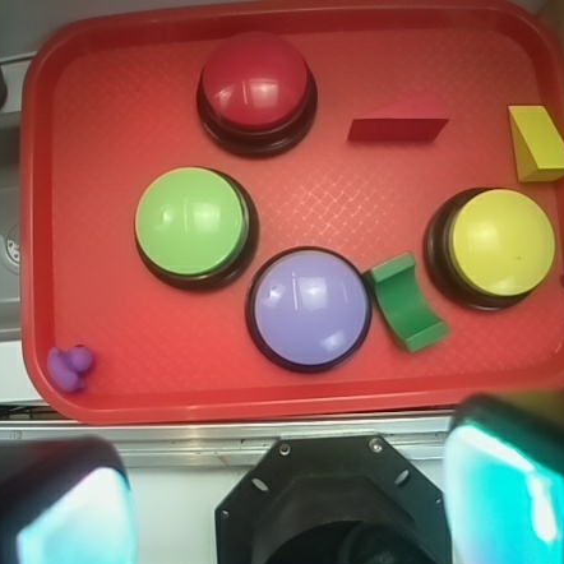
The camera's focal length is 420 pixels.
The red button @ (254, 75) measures 7 cm across.
